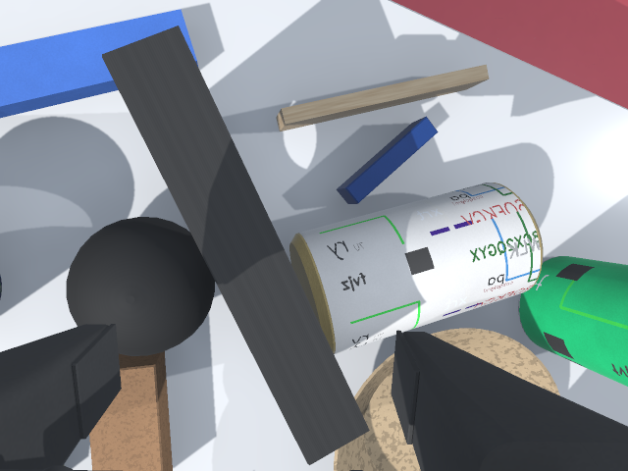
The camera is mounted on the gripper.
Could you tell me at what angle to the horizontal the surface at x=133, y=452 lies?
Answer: About 0 degrees.
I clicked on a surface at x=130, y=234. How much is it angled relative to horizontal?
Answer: About 52 degrees.
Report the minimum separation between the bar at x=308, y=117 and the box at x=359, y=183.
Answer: About 12 millimeters.
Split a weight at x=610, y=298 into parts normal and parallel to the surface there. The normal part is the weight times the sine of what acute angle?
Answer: About 0 degrees.
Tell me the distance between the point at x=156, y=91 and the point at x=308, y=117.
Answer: About 112 millimeters.
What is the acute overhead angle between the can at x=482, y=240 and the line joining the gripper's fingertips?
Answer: About 16 degrees.
